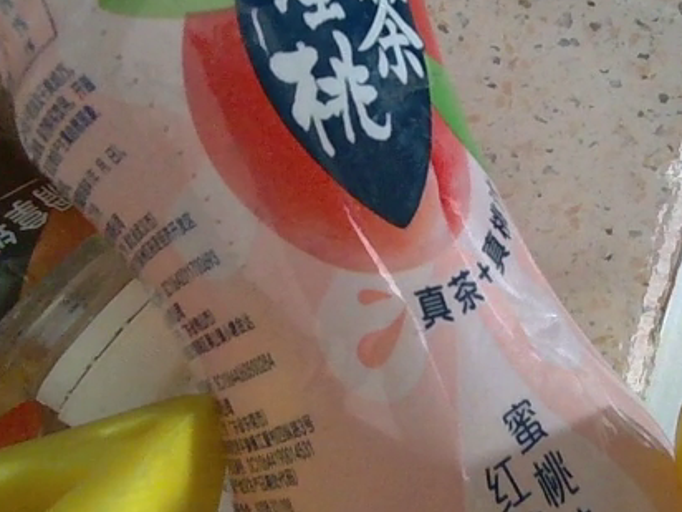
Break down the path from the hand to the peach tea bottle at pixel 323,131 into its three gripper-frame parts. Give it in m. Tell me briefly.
0.014m left, 0.047m up and 0.000m back, gripper frame.
